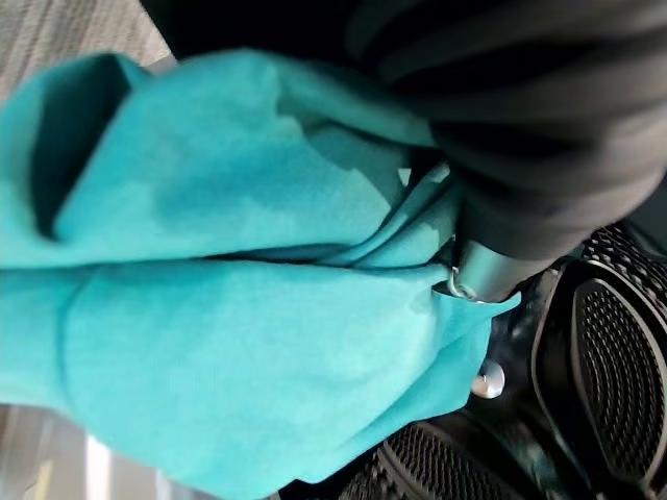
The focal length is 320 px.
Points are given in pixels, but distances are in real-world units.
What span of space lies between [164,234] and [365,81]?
0.054 metres

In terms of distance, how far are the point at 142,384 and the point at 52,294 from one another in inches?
1.10

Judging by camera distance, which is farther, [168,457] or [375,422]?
[375,422]

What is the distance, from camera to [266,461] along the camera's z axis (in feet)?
0.280

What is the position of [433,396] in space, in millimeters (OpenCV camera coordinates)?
(34, 48, 122)

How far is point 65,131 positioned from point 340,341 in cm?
7.7

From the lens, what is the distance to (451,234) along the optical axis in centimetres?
8.4

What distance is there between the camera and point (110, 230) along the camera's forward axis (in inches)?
2.67

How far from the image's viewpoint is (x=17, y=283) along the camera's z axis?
0.072m

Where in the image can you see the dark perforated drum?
(614,366)

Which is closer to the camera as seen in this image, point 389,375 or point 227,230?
point 227,230

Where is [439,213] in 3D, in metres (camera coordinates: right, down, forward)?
(0.024, -0.013, 0.080)

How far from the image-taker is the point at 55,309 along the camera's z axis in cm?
7.1

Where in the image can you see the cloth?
(208, 311)

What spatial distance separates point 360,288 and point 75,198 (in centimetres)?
6.3

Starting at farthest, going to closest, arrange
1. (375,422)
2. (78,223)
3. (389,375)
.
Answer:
1. (375,422)
2. (389,375)
3. (78,223)

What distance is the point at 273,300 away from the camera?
2.77 inches

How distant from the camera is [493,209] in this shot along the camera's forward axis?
71mm

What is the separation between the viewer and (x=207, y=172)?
0.070m
